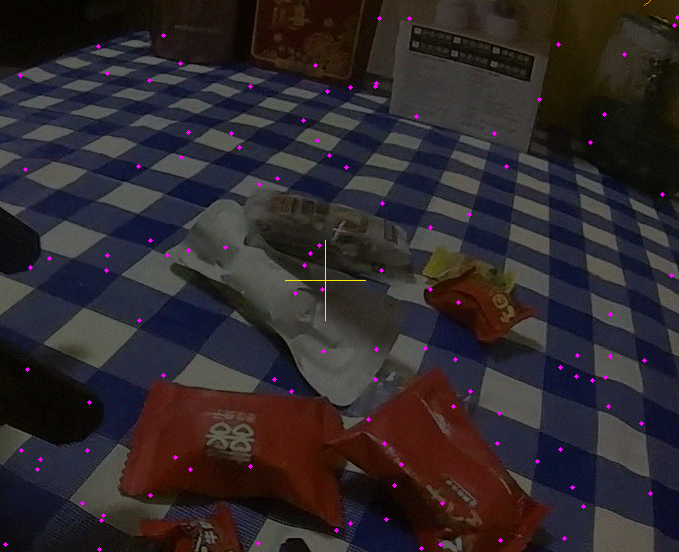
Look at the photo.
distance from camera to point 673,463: 23.4cm
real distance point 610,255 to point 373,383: 24.7cm
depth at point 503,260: 35.1cm
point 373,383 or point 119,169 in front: point 373,383
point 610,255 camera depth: 39.7cm
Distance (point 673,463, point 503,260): 15.4cm
